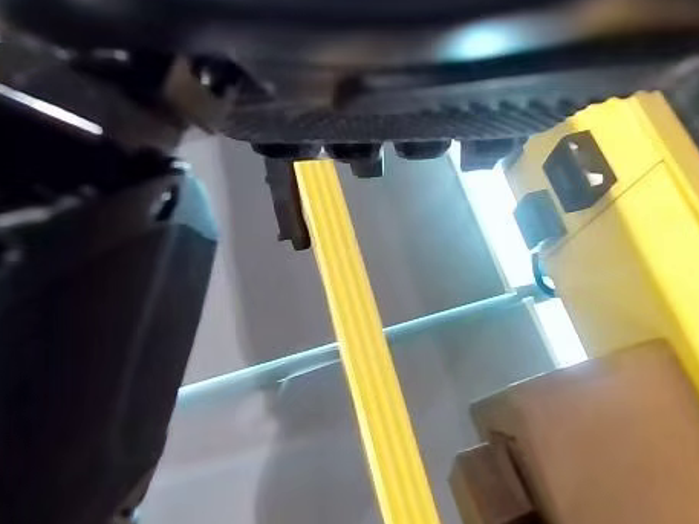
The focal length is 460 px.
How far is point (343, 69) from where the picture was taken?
0.055 metres

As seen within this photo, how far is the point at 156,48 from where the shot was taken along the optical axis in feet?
0.169

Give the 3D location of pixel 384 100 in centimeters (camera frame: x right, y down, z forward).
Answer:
(0.5, -2.2, 6.2)

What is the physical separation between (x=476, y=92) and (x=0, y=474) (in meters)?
0.070

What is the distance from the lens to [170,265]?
0.067 m

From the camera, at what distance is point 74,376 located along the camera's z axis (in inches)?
2.13

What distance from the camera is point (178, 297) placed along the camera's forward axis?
0.071 metres

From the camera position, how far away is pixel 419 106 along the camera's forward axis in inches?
2.51

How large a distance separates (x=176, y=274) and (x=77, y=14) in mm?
36

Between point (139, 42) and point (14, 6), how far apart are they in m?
0.013

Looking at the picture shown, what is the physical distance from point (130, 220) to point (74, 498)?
36mm

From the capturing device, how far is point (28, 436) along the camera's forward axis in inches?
1.97

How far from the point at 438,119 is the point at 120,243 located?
47 millimetres

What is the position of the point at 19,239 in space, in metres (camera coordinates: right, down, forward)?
(-0.032, -0.002, 0.044)

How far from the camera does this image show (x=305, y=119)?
69 mm

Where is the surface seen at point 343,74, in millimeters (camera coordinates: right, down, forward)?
(-1, -23, 56)

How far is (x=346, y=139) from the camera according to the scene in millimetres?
75

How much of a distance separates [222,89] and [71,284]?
30 mm
